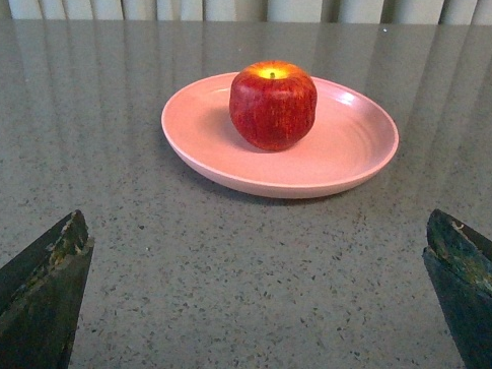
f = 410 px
the apple at pixel (273, 95) physical width = 0.068 m.
deeper object, the shallow pink plate at pixel (350, 144) vs the apple at pixel (273, 95) = The shallow pink plate.
